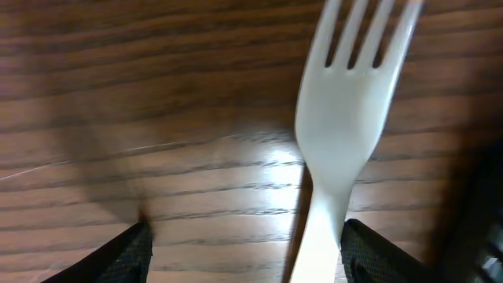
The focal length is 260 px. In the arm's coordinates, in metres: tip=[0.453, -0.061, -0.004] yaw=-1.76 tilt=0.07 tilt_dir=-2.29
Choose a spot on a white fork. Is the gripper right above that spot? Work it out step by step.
White fork: pixel (345, 134)
Where the gripper would land: (250, 220)
Offset right in the picture ≈ 0.030 m
Offset up in the picture ≈ 0.038 m
Picture right, in the arm's axes = (cos(yaw), sin(yaw)) = (cos(-1.76), sin(-1.76)) = (-0.188, -0.982)
Picture up, in the arm's axes = (-sin(yaw), cos(yaw)) = (0.982, -0.188)
Move = offset right × picture right + offset up × picture up = 0.030 × (-0.188, -0.982) + 0.038 × (0.982, -0.188) = (0.032, -0.037) m
Goal = tip + move = (0.453, -0.061) + (0.032, -0.037) = (0.485, -0.098) m
Length of the move = √(0.032² + (-0.037)²) = 0.049 m
Lined up (within 0.02 m)? 0.049 ≥ 0.02, so no
